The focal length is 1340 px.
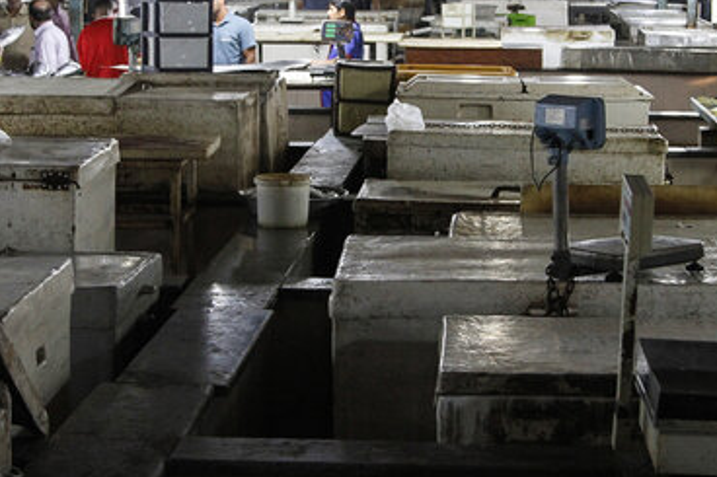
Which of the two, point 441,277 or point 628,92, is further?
point 628,92

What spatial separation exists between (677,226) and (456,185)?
1.59 metres

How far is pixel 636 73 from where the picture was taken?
13500 mm

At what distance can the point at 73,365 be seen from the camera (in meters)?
4.92

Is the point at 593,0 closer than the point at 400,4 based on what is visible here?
No

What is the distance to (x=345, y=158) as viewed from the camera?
27.7ft

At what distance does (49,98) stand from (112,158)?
145 centimetres

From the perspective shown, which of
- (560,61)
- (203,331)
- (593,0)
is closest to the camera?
(203,331)

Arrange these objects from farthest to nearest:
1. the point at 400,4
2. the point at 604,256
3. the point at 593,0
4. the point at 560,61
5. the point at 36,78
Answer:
the point at 593,0 → the point at 400,4 → the point at 560,61 → the point at 36,78 → the point at 604,256

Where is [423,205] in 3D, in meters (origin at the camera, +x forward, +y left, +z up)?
(6.26, -0.31, 0.15)

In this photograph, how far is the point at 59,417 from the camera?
173 inches

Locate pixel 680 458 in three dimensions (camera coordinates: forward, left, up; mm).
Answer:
(3046, -735, -502)

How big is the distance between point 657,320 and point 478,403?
30.8 inches

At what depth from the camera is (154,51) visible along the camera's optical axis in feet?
27.3

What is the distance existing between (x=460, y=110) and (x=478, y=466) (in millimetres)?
4731

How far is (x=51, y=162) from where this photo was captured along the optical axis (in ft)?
17.6

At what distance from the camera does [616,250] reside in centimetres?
436

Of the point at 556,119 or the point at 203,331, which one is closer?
the point at 556,119

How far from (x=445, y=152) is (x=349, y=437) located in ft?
8.73

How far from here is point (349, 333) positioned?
451cm

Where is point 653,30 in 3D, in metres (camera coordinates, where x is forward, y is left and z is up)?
(16.95, -3.77, 2.66)

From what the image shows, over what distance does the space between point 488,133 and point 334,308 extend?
264 cm

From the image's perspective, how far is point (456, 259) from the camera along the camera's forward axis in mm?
4752
